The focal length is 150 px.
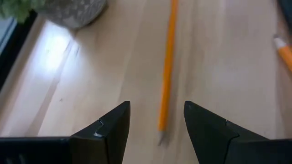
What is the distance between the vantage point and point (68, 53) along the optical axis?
0.20 meters

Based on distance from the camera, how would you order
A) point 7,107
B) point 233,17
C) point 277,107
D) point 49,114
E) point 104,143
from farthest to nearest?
point 7,107 → point 49,114 → point 233,17 → point 277,107 → point 104,143

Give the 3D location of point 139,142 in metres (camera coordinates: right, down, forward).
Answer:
(-0.007, 0.055, 0.136)

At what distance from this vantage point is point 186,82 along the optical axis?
0.14 m

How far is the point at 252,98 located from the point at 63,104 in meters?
0.19

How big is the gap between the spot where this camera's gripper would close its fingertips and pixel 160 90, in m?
0.04

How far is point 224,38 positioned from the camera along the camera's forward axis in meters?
0.14

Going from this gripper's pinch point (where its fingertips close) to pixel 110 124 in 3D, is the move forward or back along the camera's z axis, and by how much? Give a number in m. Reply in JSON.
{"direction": "back", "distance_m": 0.040}

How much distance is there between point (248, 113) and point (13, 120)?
264mm

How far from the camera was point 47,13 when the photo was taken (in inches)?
6.09

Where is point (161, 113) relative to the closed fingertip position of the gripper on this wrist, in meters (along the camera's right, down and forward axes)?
(0.003, 0.008, 0.025)

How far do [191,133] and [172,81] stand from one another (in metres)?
0.06

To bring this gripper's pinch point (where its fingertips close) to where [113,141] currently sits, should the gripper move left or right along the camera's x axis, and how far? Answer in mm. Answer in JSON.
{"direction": "left", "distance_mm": 25}

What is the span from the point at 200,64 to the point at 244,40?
4.6cm

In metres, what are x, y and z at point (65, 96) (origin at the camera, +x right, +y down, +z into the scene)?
(-0.097, 0.016, 0.175)

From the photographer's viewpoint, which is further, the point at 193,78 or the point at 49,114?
the point at 49,114

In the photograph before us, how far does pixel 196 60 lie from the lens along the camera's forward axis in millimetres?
143

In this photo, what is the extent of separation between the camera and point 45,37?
8.56 inches

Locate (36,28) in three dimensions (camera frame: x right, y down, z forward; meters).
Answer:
(-0.174, -0.085, 0.230)

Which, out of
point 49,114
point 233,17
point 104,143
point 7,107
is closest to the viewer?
point 104,143

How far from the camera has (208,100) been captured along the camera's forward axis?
0.426ft

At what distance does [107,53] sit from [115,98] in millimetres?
56

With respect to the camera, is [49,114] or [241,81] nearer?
[241,81]

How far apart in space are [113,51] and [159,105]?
0.274 feet

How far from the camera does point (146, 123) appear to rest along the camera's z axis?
0.456 feet

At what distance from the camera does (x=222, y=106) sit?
0.410ft
